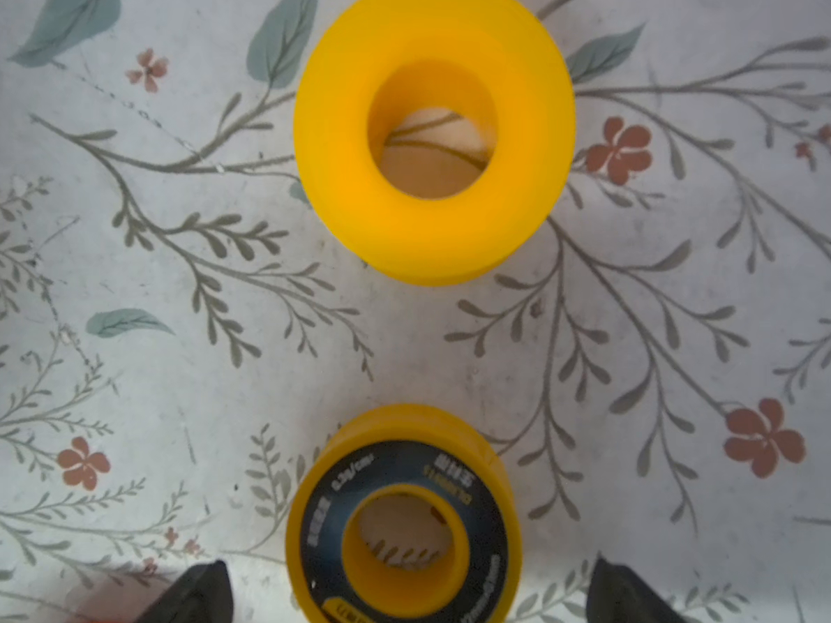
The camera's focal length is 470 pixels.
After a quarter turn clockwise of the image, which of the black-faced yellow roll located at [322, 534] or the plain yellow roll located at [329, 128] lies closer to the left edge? The black-faced yellow roll
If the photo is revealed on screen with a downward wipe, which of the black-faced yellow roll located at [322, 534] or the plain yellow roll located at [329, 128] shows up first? The plain yellow roll
